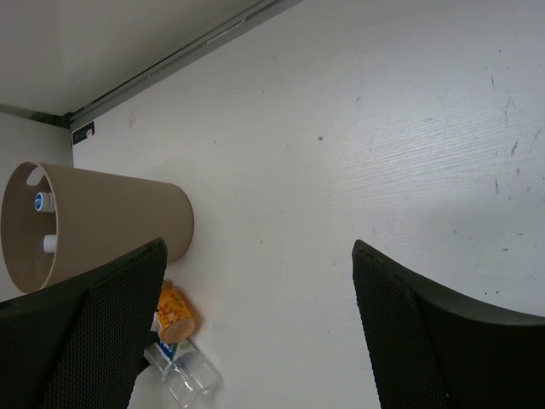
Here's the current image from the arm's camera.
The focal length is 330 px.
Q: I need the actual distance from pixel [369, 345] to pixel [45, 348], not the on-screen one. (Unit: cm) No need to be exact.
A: 10 centimetres or so.
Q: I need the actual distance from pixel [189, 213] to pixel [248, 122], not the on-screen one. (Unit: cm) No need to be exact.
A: 20 centimetres or so.
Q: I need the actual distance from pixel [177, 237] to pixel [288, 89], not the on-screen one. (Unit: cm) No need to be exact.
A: 31 centimetres or so.
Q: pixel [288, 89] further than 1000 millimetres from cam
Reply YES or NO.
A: NO
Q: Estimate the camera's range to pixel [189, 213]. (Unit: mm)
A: 620 millimetres.
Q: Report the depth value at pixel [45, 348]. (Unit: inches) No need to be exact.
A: 3 inches.
